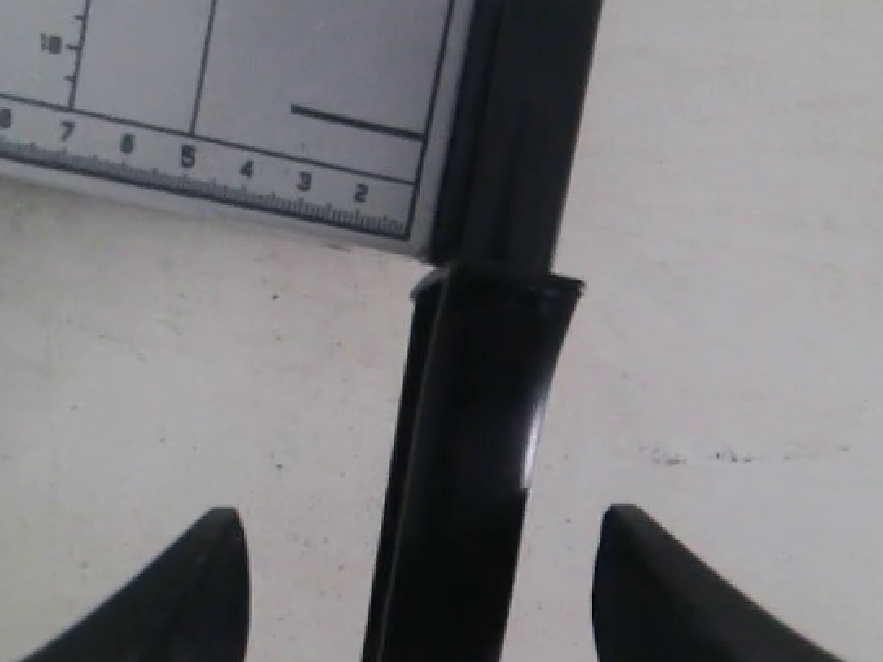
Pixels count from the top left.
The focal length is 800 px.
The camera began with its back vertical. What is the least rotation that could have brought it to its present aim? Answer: 82°
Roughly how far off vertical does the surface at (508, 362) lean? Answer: 85°
